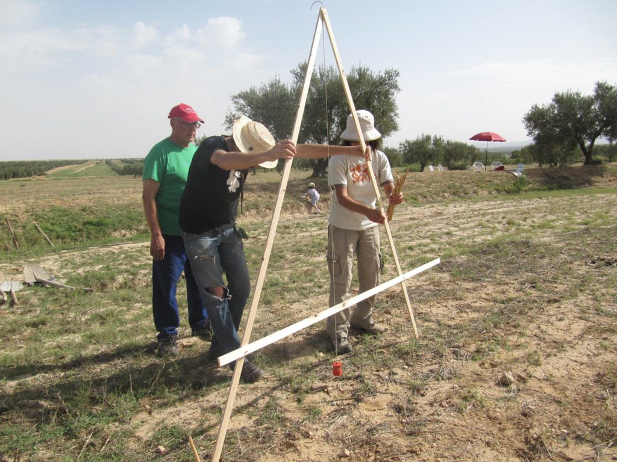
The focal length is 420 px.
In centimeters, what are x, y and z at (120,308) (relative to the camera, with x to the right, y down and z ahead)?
(-249, 103, 551)

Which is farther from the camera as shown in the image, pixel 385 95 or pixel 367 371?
pixel 385 95

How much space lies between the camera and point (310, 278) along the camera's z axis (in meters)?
6.48

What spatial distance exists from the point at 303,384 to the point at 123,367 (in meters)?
1.65

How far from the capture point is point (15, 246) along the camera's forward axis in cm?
1263

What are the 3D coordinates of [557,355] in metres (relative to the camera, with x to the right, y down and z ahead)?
(2.21, 1.11, 3.70)

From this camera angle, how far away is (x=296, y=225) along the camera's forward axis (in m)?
12.8

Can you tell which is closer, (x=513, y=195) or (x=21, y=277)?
(x=21, y=277)

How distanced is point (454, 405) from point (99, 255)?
803cm

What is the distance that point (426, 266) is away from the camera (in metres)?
4.18

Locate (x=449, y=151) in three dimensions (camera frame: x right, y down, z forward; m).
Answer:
(14.59, -8.18, 43.00)

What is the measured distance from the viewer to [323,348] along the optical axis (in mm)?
4082

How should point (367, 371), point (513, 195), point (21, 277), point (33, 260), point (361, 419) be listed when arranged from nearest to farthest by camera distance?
point (361, 419) → point (367, 371) → point (21, 277) → point (33, 260) → point (513, 195)

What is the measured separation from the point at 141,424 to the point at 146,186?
1977 mm

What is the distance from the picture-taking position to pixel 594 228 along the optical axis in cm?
928

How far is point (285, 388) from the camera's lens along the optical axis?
11.1 ft

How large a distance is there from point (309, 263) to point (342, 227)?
3640 millimetres

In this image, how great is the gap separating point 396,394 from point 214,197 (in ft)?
6.94

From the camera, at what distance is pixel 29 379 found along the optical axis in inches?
143

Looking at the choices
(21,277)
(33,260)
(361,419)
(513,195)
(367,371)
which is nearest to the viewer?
(361,419)

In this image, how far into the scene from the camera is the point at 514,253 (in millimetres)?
7211

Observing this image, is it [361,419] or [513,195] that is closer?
[361,419]

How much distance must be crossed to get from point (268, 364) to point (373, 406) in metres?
1.10
